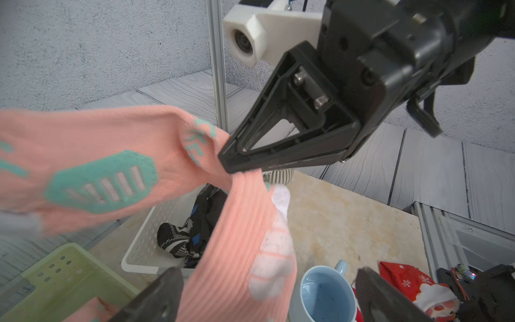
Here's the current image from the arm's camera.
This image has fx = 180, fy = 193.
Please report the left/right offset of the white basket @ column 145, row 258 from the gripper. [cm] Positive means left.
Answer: +23.7
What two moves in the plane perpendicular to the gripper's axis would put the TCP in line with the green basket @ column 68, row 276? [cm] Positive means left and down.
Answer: [+34.8, +21.3]
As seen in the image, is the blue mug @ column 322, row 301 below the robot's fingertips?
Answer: yes
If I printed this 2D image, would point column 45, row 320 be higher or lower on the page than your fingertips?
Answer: lower
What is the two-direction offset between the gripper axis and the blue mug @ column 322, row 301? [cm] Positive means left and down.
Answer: [-10.9, +26.3]
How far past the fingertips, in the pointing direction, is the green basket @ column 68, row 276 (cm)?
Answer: 14.4
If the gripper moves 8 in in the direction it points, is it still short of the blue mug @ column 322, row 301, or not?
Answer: no
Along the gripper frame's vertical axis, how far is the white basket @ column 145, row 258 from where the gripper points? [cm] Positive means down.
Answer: +22.2
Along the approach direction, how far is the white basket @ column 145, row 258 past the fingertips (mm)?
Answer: 185
